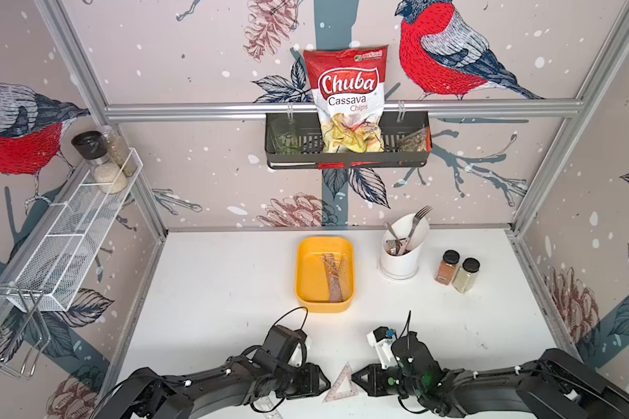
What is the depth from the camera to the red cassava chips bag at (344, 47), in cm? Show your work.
Real size ≈ 18.4 cm
Edges: (302, 50), (387, 44)
Apparent size = √((387 - 302)² + (50 - 44)²) = 85 px
Focal length ≈ 370 px
Distance = focal length · real size / apparent size = 370 · 18.4 / 85 = 80.1 cm
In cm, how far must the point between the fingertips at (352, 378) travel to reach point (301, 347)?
21.6
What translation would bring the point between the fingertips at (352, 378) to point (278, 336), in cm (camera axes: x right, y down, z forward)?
-15.8, -13.2, -16.1
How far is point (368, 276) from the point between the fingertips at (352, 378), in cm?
32.0
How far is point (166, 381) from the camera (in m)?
0.50
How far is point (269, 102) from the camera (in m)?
0.97
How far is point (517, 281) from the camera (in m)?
1.10
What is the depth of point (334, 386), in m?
0.89
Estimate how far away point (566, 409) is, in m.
0.46
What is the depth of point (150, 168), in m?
1.11
